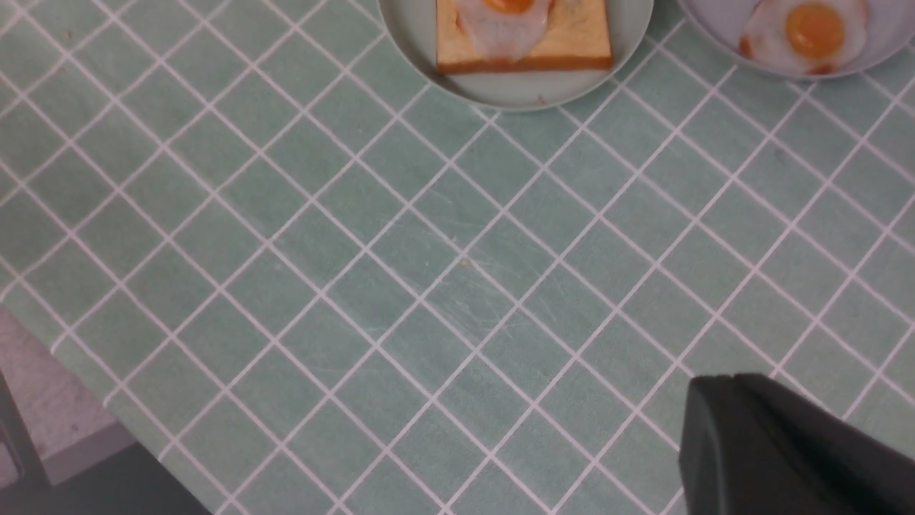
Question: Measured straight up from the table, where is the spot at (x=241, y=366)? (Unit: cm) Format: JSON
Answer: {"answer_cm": 0.0}

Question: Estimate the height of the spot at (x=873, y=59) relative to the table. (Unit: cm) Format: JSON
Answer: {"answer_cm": 1.6}

